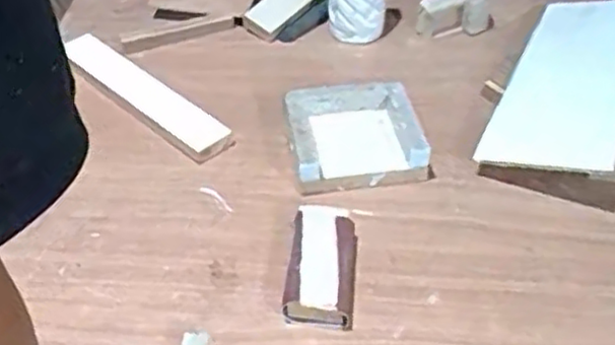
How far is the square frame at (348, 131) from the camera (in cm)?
69.1
